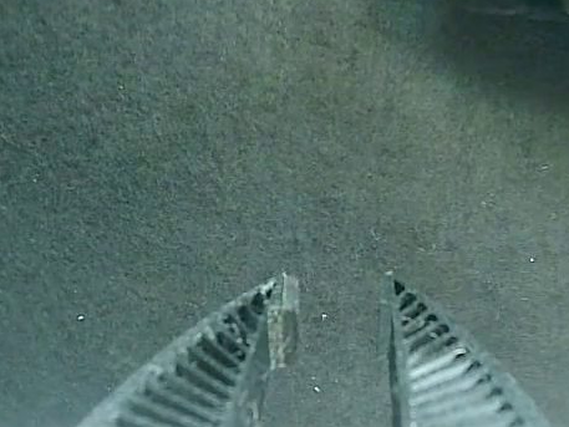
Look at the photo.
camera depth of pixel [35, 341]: 19.6 cm
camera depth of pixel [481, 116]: 21.2 cm
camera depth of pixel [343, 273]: 20.5 cm
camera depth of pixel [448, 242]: 20.9 cm
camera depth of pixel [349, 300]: 20.4 cm
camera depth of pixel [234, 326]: 11.4 cm
